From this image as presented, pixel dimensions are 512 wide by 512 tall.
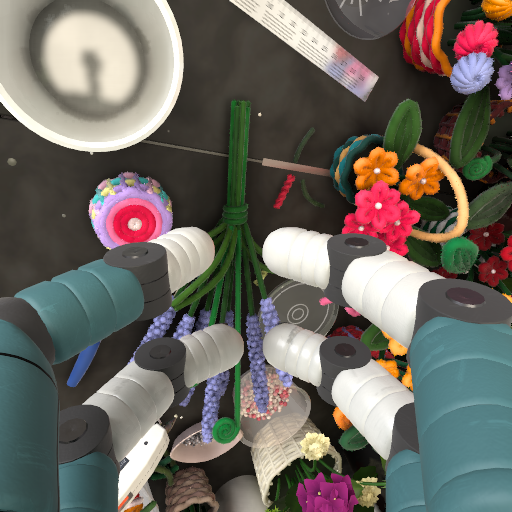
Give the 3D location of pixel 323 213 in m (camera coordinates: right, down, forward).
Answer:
(0.060, -0.038, 0.344)

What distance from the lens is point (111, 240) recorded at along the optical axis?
25.7 cm

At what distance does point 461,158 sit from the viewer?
279 millimetres

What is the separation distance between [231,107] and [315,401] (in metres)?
0.334

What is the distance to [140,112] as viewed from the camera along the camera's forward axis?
0.209 m

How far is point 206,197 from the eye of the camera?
0.300m

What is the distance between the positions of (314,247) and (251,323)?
0.218 m

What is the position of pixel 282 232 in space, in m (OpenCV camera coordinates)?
(0.008, -0.007, 0.117)

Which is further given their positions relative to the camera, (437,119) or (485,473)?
(437,119)

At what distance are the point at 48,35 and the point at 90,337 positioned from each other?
21.4 cm

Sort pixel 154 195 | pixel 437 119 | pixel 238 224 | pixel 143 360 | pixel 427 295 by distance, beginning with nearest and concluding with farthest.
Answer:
pixel 427 295 < pixel 143 360 < pixel 154 195 < pixel 238 224 < pixel 437 119

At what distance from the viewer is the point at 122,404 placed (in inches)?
4.08

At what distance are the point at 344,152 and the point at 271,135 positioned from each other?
6.0cm

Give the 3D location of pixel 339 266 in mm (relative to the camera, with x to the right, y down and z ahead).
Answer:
(22, 3, 104)

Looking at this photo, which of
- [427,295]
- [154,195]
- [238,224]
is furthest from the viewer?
[238,224]

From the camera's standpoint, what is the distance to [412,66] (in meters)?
0.316

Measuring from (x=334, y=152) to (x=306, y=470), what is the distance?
1.010ft

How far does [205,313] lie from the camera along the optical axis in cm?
31.6

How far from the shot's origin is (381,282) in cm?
9.1

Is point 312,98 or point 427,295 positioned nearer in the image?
point 427,295

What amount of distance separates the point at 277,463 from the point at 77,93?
0.363 meters

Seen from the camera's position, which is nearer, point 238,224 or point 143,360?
point 143,360

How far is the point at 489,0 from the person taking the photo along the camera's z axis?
23.2 cm
